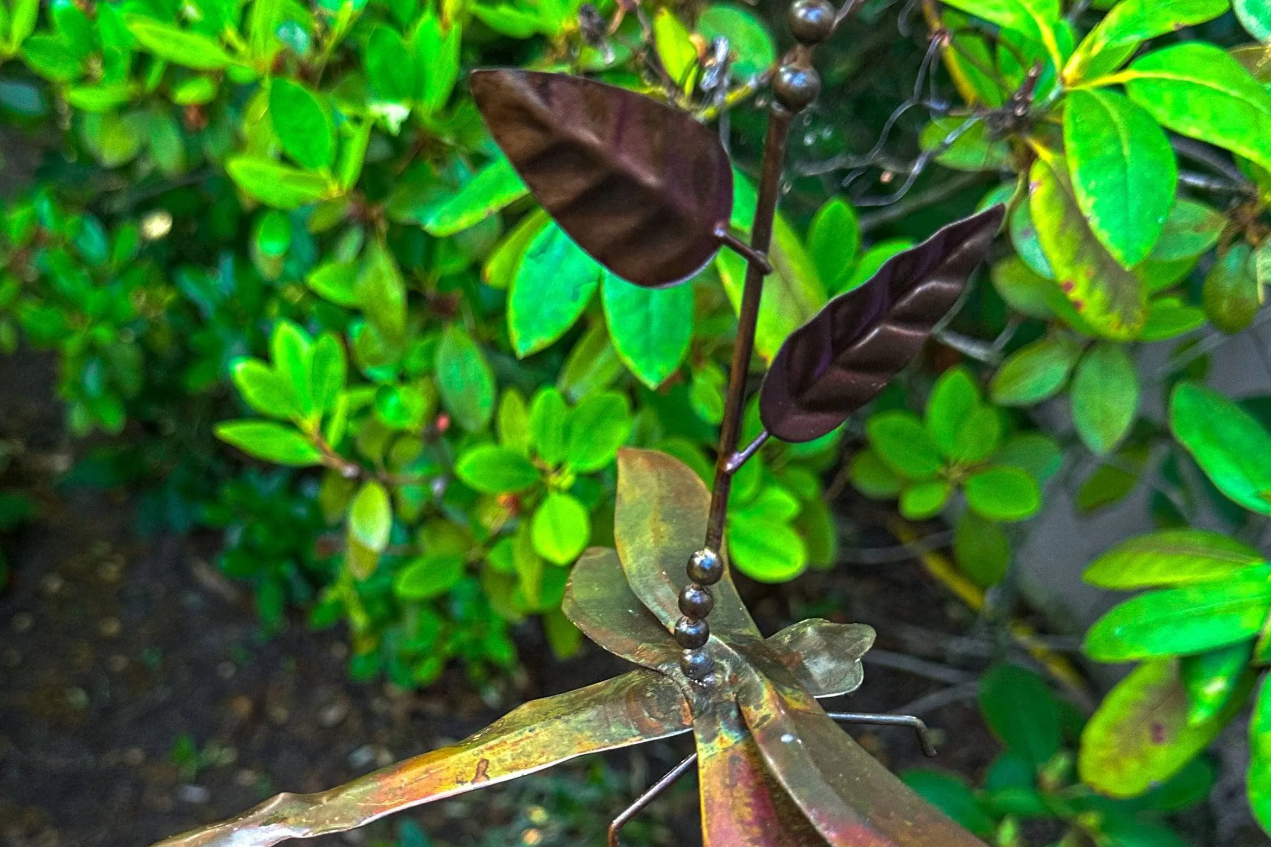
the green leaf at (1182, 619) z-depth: 0.576 metres
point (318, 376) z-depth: 0.703 metres
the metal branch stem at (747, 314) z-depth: 0.322 metres
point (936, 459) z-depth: 0.736 metres
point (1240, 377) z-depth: 0.971 metres
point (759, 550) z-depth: 0.665 metres
